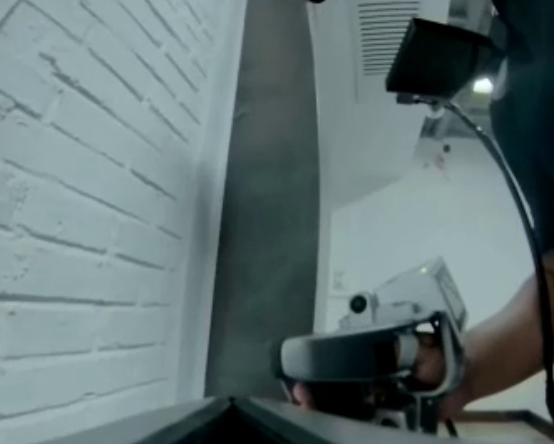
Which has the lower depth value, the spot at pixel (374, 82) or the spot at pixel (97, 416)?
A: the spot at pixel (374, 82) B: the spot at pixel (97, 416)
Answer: B
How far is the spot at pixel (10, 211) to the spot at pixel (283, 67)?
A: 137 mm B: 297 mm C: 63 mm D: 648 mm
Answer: D
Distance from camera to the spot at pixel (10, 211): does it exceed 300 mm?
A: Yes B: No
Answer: B
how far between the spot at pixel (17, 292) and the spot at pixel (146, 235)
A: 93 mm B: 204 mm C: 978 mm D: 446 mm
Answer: B
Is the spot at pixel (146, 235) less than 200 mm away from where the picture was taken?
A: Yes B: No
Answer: B
